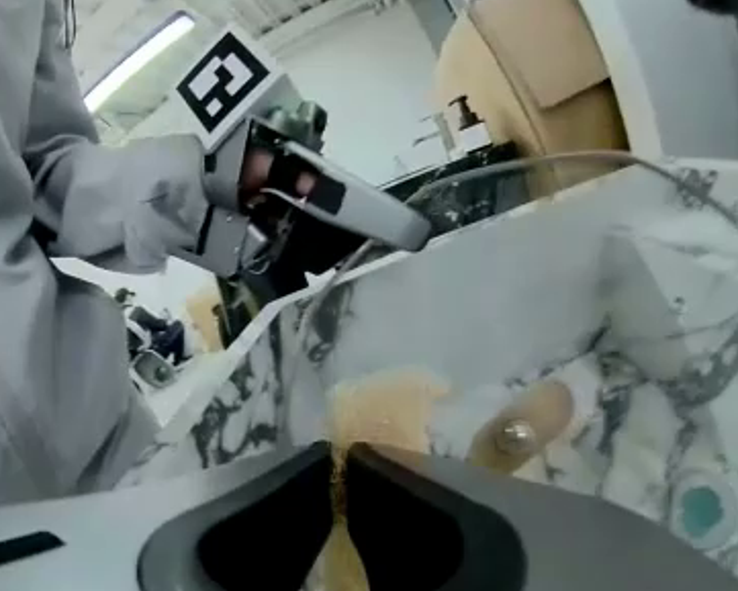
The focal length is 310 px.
Distance of the tan knob at (518, 432) from the lens in cm?
26 centimetres.

is the surface at (395, 146) further away than 200 centimetres from cam
Yes or no?
Yes.

The surface at (203, 295) is how far from the camera in cm?
314 centimetres.

whats closer to the camera the surface at (346, 207) or the surface at (201, 33)
The surface at (346, 207).

camera to the surface at (287, 7) distance pls
[cm]
254 centimetres.

How far away does the surface at (105, 117) sit from the point where this was shot in cm?
241 centimetres.

